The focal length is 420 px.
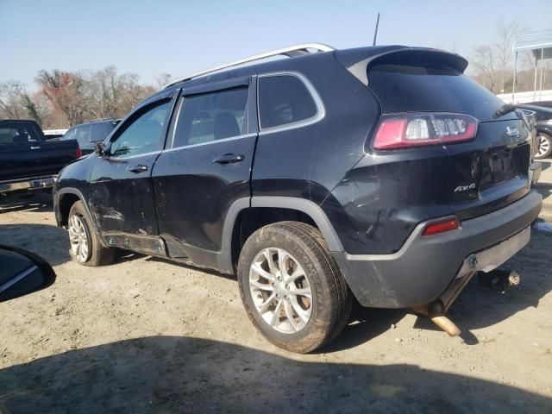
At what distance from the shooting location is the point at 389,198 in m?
2.23

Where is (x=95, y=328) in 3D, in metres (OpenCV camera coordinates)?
(-1.47, 0.98, 3.42)

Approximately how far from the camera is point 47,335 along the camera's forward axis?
336 cm

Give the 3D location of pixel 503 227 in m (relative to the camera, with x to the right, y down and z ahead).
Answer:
(1.33, 0.12, 2.47)

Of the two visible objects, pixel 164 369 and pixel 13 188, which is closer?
pixel 164 369

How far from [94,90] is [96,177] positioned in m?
59.6

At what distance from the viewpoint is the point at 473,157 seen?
2.37 m

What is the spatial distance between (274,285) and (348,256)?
0.64 metres

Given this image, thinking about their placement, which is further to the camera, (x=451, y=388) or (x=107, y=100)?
(x=107, y=100)

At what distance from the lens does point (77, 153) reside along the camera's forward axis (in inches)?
353

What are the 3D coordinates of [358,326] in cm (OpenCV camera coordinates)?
(60, 86, 305)

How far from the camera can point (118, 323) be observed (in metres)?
3.46

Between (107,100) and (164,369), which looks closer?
(164,369)

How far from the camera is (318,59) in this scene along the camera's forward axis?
8.98 ft

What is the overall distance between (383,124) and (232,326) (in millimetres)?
1890

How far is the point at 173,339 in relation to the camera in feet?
10.3

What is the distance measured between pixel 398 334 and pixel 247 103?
76.8 inches

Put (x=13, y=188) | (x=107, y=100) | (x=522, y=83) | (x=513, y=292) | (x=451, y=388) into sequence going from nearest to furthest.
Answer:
(x=451, y=388) < (x=513, y=292) < (x=13, y=188) < (x=522, y=83) < (x=107, y=100)

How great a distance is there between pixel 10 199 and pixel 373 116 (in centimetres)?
983

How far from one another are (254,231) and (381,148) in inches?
45.9

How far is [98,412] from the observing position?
2.36m

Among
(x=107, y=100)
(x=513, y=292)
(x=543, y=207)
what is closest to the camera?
(x=513, y=292)

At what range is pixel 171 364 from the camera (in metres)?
2.78
